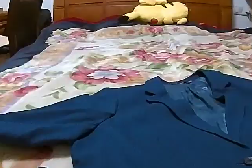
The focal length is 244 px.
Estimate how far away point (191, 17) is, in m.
1.76
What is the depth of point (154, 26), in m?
1.54
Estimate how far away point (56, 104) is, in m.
0.43
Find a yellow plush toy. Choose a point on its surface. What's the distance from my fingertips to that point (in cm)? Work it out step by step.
Where the fingertips would meet: pixel (156, 165), depth ~ 13.1 cm
Yellow plush toy: pixel (158, 11), depth ~ 157.1 cm
Ahead = object depth - fingertip depth = 157.1 - 13.1 = 144.0 cm
Right of the fingertips ~ 1.3 cm
Down from the fingertips ~ -64.9 cm
Total distance = sqrt(ahead**2 + right**2 + down**2) = sqrt(144.0**2 + 1.3**2 + (-64.9)**2) = 158.0 cm
